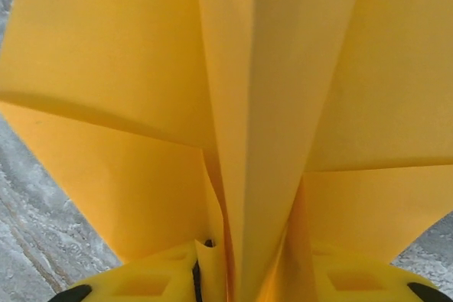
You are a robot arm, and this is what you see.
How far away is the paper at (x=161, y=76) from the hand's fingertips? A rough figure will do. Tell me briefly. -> The gap from the gripper tips to the paper at (x=161, y=76) is around 6 centimeters.
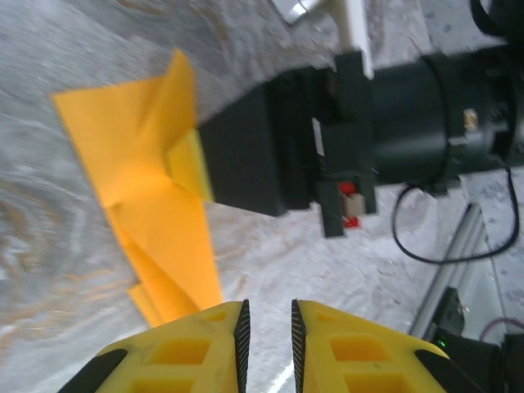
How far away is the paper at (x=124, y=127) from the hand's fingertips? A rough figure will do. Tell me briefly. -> The gap from the gripper tips to the paper at (x=124, y=127) is around 12 centimeters.
